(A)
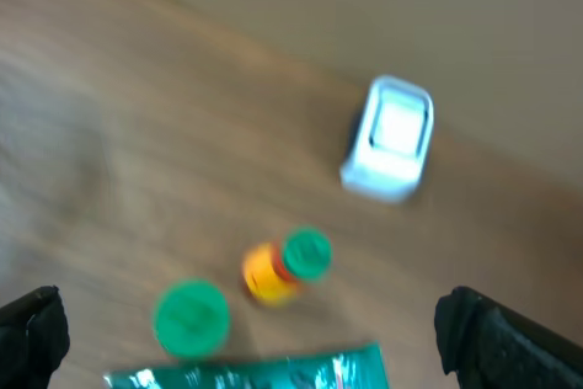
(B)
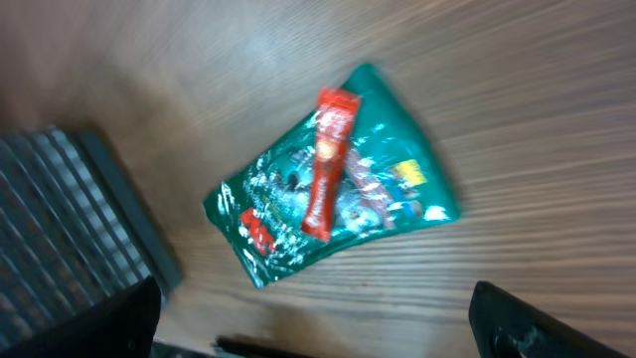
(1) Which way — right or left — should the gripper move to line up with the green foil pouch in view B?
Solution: right
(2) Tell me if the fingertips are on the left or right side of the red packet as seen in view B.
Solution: left
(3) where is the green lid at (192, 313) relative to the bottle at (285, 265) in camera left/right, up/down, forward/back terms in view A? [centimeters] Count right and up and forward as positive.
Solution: (-8.0, -4.9, +2.6)
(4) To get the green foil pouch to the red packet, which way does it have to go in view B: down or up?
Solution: up
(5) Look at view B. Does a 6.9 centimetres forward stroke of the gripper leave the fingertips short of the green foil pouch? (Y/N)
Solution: Y
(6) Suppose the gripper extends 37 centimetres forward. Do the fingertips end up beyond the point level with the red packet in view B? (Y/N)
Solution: Y
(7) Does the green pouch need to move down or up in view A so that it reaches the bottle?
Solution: up
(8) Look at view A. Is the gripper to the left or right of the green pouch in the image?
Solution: left
